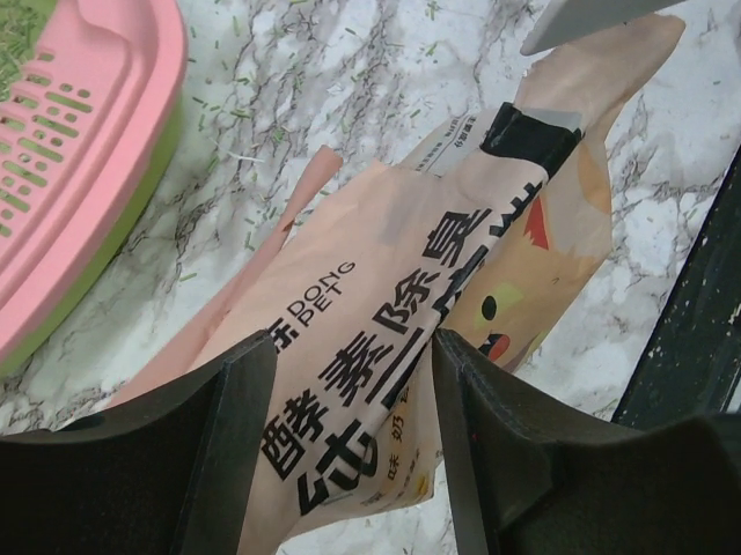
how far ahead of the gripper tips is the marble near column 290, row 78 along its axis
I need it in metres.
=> About 0.232 m
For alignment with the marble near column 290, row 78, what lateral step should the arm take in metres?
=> 0.050 m left
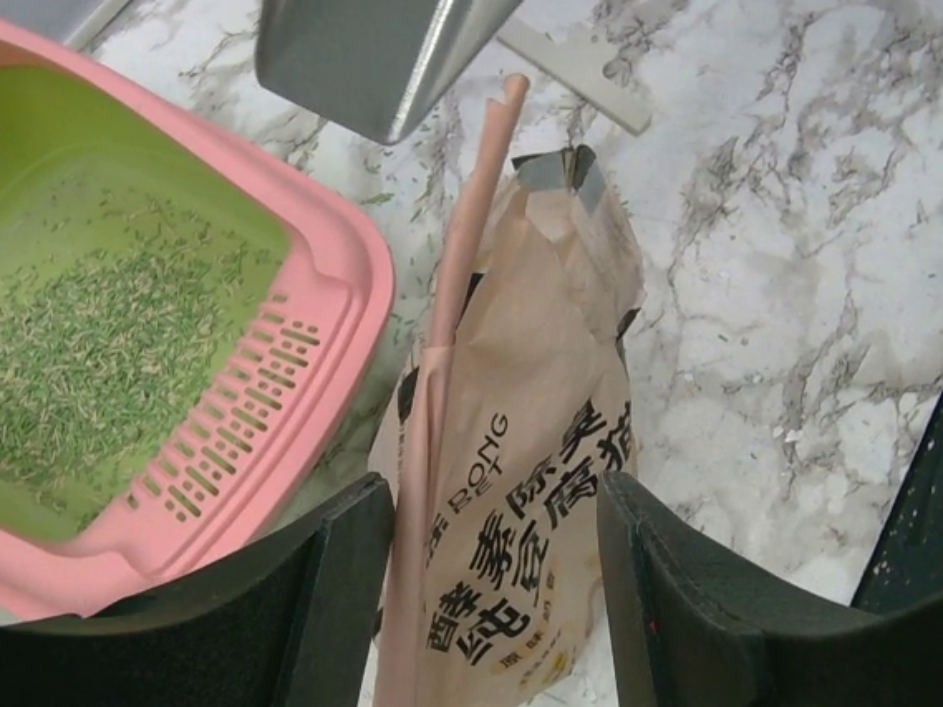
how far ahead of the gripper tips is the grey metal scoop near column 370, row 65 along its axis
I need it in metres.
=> About 0.143 m
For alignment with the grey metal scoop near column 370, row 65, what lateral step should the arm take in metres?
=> 0.043 m left
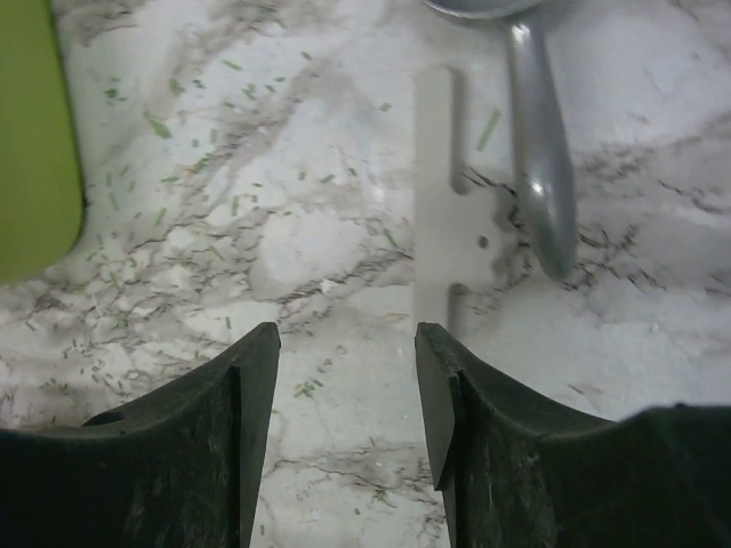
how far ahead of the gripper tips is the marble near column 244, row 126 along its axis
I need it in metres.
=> About 0.142 m
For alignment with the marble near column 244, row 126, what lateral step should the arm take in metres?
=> 0.059 m left
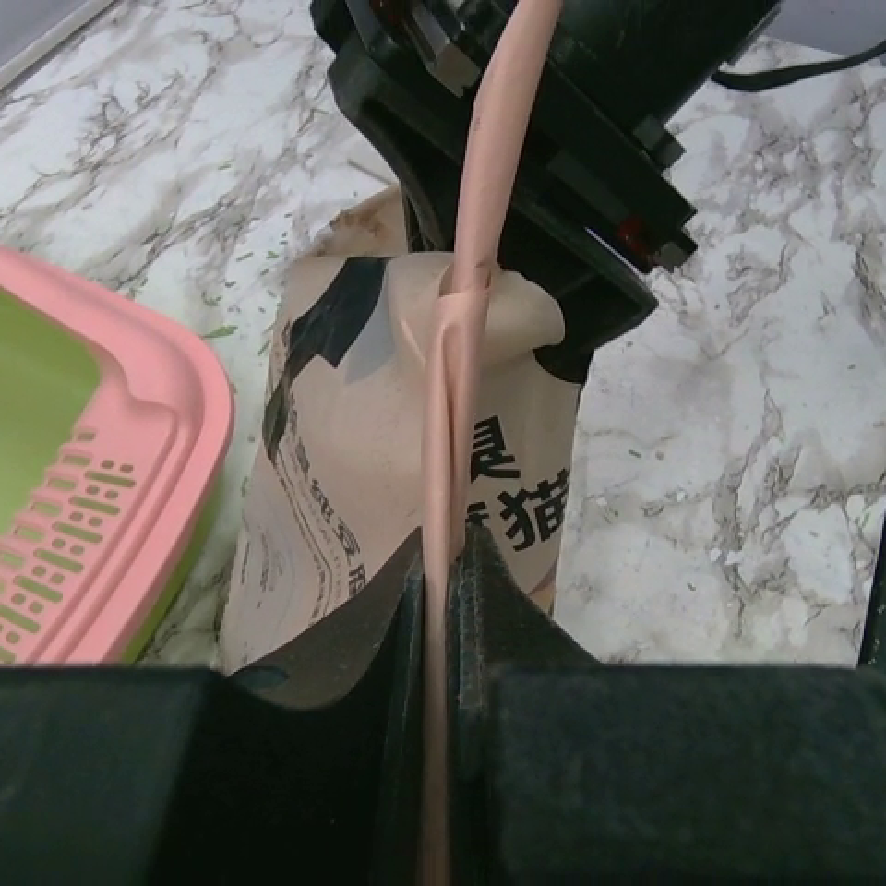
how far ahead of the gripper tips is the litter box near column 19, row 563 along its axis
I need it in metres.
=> About 0.073 m
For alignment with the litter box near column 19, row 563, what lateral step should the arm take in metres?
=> 0.182 m left
